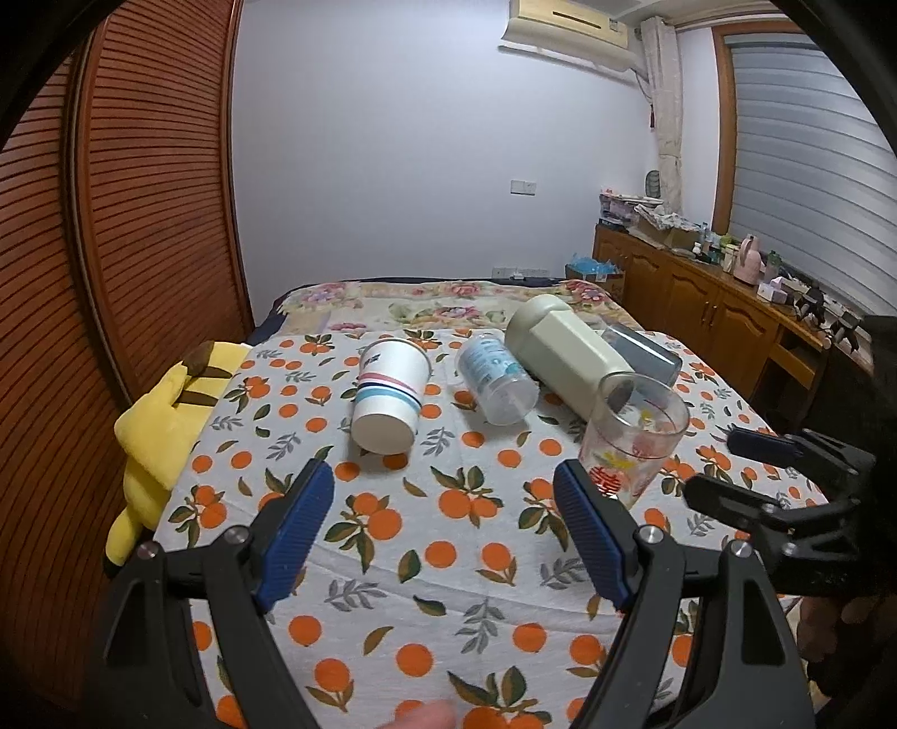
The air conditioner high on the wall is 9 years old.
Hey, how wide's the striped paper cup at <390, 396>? 55 millimeters.
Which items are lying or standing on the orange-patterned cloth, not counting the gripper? striped paper cup, clear cup with blue label, cream tumbler, clear cup with red print, dark grey container
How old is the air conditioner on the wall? 9 years
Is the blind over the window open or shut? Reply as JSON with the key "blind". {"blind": "shut"}
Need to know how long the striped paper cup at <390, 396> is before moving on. 103 millimeters.
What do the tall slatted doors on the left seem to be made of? wood
